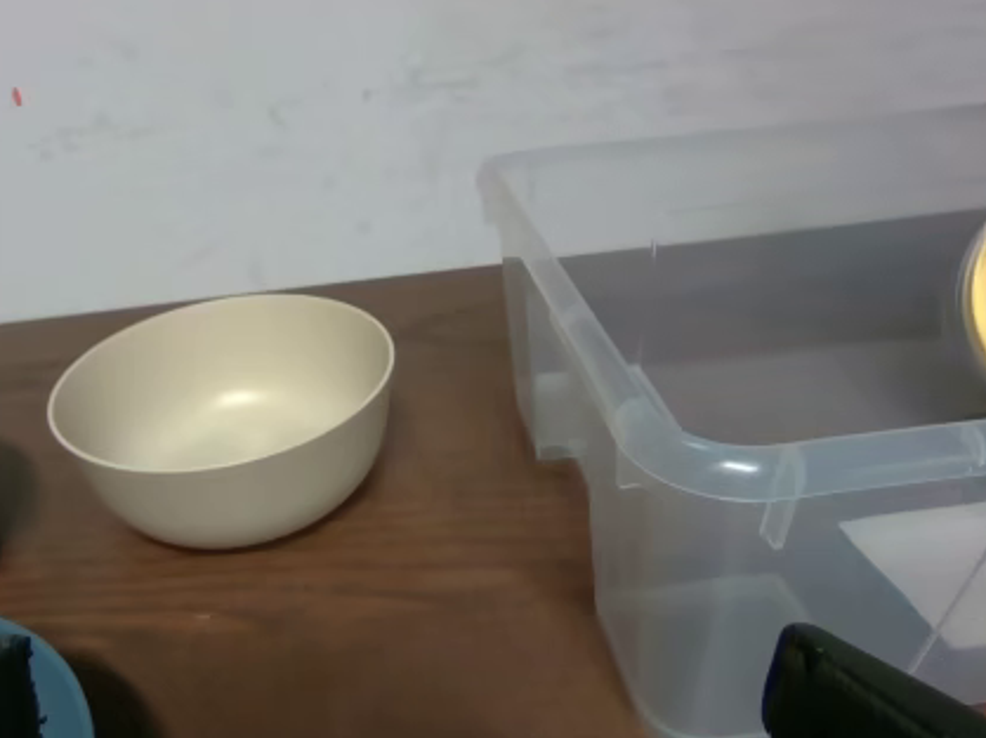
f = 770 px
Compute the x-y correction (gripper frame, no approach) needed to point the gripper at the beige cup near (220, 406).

9.2 cm to the left, 12.0 cm down

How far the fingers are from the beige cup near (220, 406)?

around 34.8 cm

